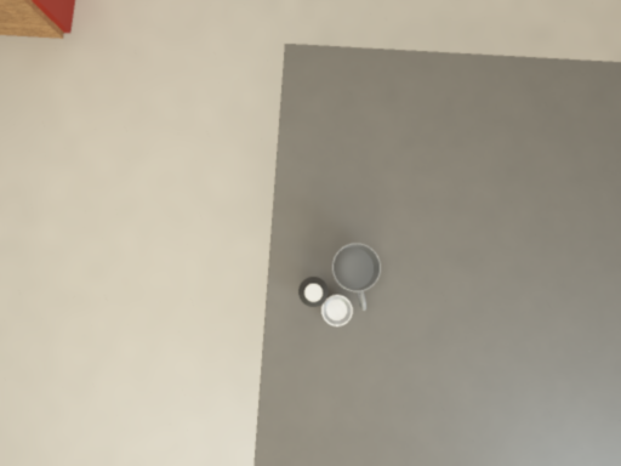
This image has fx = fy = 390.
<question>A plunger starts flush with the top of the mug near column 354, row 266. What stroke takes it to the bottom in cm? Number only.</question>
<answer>7.0</answer>
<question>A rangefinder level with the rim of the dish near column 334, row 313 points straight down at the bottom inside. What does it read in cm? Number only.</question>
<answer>1.3</answer>
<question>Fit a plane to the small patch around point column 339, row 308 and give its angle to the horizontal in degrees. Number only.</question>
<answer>1</answer>
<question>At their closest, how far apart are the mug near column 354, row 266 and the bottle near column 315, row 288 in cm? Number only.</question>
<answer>2.1</answer>
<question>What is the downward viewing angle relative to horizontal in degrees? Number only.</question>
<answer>83</answer>
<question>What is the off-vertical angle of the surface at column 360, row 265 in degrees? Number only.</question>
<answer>90</answer>
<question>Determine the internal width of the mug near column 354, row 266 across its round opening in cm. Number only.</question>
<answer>9.0</answer>
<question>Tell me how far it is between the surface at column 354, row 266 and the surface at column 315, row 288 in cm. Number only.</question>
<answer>17.8</answer>
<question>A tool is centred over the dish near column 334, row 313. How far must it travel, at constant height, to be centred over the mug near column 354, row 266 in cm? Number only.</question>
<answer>9.4</answer>
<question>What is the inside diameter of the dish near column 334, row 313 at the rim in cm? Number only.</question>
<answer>5.8</answer>
